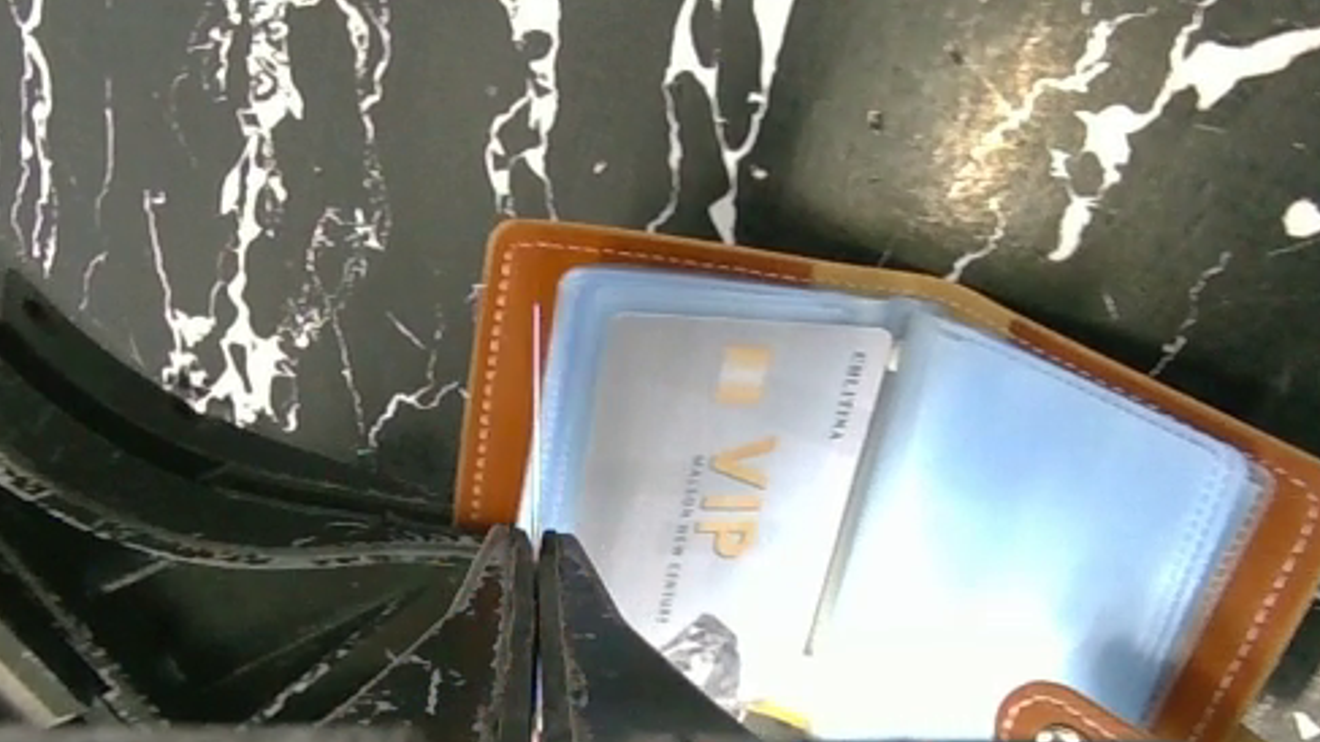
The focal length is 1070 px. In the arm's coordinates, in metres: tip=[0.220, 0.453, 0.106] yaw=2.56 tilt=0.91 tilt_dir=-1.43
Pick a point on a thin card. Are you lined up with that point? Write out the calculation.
Thin card: at (725, 440)
Going straight down, the gripper lands at: (754, 472)
Offset right in the picture ≈ -0.004 m
Offset up in the picture ≈ 0.006 m
Picture right, in the arm's axes = (cos(yaw), sin(yaw)) = (cos(2.56), sin(2.56)) = (-0.836, 0.549)
Picture up, in the arm's axes = (-sin(yaw), cos(yaw)) = (-0.549, -0.836)
Move = offset right × picture right + offset up × picture up = -0.004 × (-0.836, 0.549) + 0.006 × (-0.549, -0.836) = (0.000, -0.007) m
Target = tip + move = (0.220, 0.453) + (0.000, -0.007) = (0.220, 0.446) m
Distance to move = √(0.000² + (-0.007)²) = 0.007 m
Lined up (within 0.02 m)? 0.007 < 0.02, so yes
